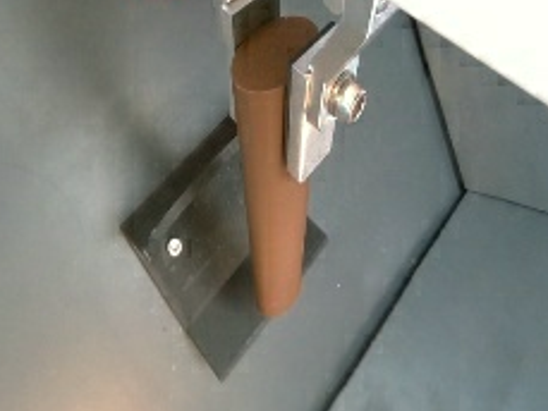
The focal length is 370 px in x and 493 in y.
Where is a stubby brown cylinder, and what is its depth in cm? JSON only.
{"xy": [278, 206], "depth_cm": 16.0}
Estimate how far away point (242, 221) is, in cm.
30.1
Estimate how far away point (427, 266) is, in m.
0.406
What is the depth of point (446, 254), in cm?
41.2
